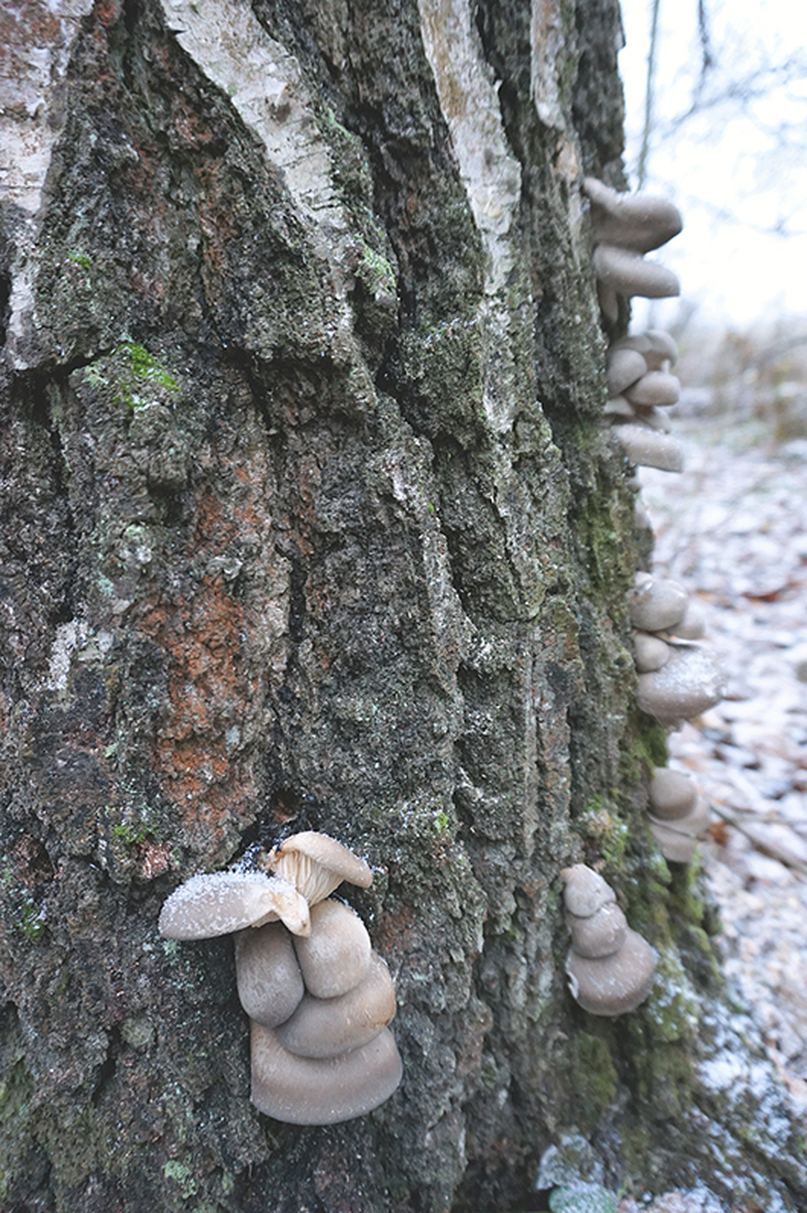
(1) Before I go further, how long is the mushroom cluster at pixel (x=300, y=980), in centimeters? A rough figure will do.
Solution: approx. 11 cm
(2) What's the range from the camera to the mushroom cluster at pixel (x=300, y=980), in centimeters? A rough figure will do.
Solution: approx. 31 cm
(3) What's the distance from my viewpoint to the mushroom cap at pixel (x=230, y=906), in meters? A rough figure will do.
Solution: approx. 0.29 m
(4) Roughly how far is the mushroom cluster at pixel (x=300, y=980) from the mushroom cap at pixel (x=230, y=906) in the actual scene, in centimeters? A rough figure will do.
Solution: approx. 5 cm
